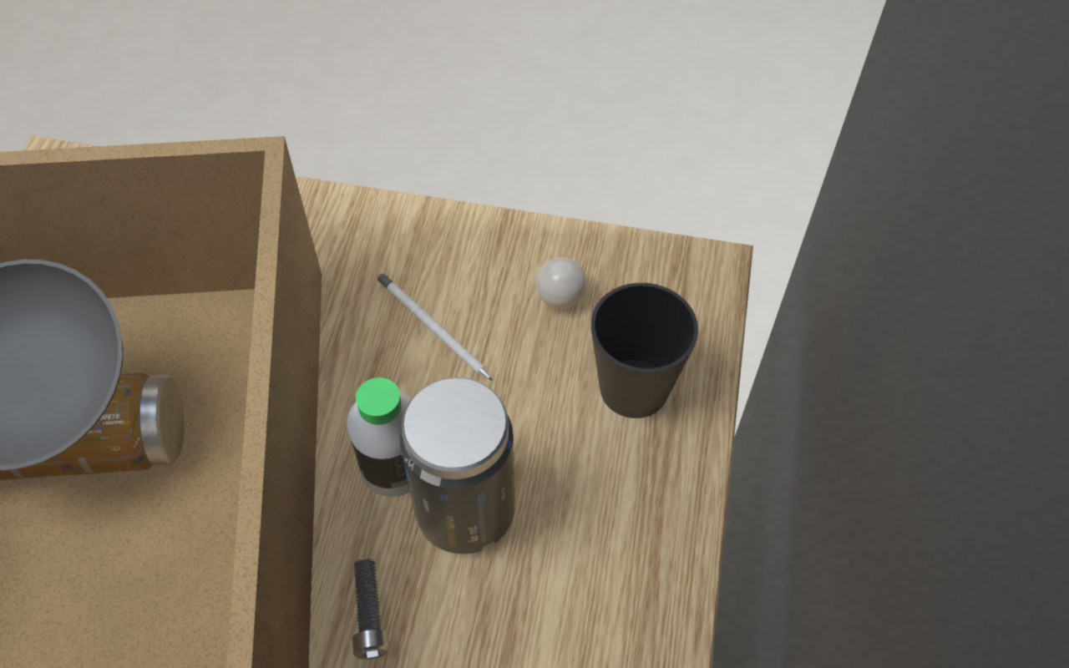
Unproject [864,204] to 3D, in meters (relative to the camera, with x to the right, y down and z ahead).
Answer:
(0.210, -0.083, 0.681)

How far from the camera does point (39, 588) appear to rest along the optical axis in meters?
0.766

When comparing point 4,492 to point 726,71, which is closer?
point 4,492

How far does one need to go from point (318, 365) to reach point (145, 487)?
0.161 metres

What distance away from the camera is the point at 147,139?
2.194 m

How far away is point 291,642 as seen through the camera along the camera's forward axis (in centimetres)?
68.5

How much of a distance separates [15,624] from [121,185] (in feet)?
1.054

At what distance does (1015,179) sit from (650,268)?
53.9cm

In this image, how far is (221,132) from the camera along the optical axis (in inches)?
86.82

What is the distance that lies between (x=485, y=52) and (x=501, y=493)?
69.81 inches

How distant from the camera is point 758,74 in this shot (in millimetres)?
2307

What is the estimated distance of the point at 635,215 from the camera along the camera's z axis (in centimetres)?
209.0

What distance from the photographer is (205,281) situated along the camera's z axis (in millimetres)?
896

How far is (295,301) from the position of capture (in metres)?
0.780

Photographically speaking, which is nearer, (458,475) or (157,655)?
(458,475)

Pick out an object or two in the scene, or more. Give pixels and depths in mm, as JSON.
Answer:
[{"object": "bottle", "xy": [379, 436], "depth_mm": 741}, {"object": "pen", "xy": [433, 326], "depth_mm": 885}]

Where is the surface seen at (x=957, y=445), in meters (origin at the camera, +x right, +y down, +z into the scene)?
(0.163, 0.043, 0.412)

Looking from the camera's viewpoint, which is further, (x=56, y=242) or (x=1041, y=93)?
(x=56, y=242)
